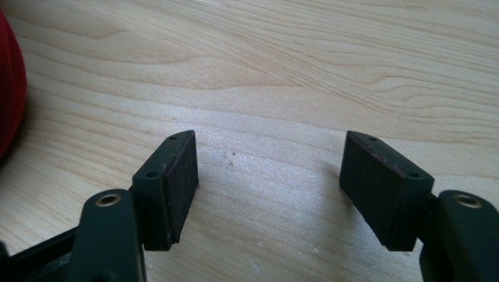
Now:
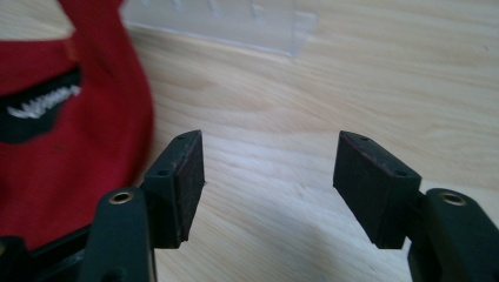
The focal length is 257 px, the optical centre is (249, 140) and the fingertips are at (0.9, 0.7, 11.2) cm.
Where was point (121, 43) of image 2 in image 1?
out of view
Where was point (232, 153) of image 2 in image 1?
[144, 117]
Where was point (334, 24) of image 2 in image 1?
out of view
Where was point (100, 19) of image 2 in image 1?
out of view
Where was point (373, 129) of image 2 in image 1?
[319, 82]
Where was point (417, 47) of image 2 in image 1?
out of view
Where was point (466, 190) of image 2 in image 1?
[417, 146]
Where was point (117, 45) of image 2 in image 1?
out of view
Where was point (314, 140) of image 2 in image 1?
[250, 96]
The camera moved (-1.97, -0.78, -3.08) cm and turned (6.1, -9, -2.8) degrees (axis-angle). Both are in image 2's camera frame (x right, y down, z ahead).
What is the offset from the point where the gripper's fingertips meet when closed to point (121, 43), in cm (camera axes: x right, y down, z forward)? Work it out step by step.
In image 1: out of view, so can't triangulate
Depth by eye: about 17.6 cm
Right of the camera: about -8.8 cm
Down from the camera: about -6.8 cm
Offset = (right, down, depth) - fingertips = (-8.8, -6.8, 17.6) - (0.9, 0.7, 11.2) = (-9.7, -7.5, 6.4) cm
Between the fingers? no
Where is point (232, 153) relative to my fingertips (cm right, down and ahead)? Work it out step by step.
In image 1: (144, 117)
Lens distortion: small
Corrected for the turn = (144, 117) rotated by (-6.1, 9, 2.8) degrees = (190, 141)
Disparity in x = 190 - 232 = -42 px
Pixels from centre = 190 - 249 = -59 px
Depth = (focal length * move right - pixels from centre * move ahead) / disparity = (257 * (-1.97) - (-59) * (-3.08)) / (-42) = (-506.29 - 181.72) / (-42) = -688.01 / (-42) = 16.4 cm
Right of the camera = (x - centre x) * depth / focal length = (232 - 249) * 16.4 / 257 = -1.1 cm
Down from the camera = (y - centre y) * depth / focal length = (153 - 140) * 16.4 / 257 = 0.8 cm
Offset = (right, down, depth) - fingertips = (-1.1, 0.8, 16.4) - (0.9, 0.7, 11.2) = (-2.0, 0.1, 5.2) cm
Between the fingers? no
